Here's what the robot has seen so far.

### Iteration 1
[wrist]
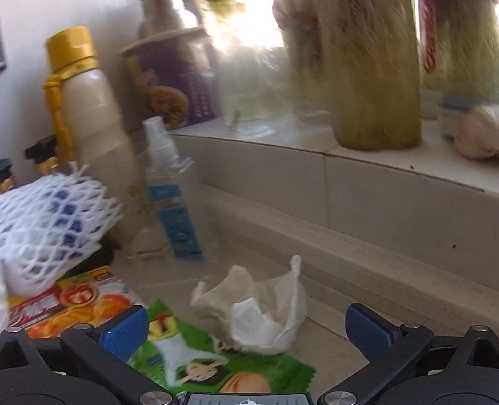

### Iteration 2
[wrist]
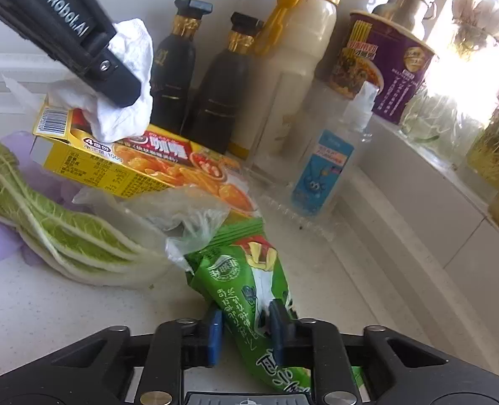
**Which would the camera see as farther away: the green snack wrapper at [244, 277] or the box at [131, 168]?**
The box.

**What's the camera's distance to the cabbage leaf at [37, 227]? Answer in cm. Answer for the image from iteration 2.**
Close to 13.0 centimeters.

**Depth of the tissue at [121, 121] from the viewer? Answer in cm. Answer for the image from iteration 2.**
About 15.0 centimeters.

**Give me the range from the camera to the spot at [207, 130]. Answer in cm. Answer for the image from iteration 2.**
Close to 29.0 centimeters.

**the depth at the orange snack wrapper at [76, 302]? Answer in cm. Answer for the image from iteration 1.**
I'd say 19.3 centimeters.

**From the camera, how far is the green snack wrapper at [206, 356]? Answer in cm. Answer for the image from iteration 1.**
16.3 centimeters, roughly.

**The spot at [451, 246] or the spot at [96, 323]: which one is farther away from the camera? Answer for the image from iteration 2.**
The spot at [451, 246], I'd say.

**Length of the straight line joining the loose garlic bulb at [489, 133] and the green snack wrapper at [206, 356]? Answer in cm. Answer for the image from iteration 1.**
Approximately 19.4 centimeters.

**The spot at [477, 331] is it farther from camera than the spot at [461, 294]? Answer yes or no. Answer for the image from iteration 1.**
no

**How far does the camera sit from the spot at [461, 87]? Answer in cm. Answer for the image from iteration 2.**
23.1 centimeters, roughly.

